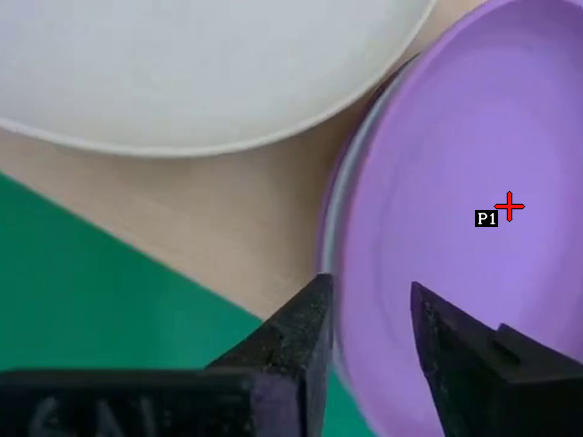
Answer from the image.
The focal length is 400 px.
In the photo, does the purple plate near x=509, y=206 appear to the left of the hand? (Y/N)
N
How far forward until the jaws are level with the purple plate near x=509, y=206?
0.106 m
